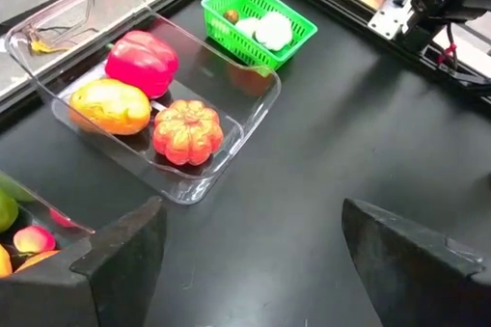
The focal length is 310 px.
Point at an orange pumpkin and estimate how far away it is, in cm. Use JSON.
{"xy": [188, 134], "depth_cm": 34.6}
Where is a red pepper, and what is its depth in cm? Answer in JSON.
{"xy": [143, 58], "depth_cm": 37.0}
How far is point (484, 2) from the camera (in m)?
0.48
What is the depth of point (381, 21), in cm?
60.6
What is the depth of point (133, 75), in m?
0.37
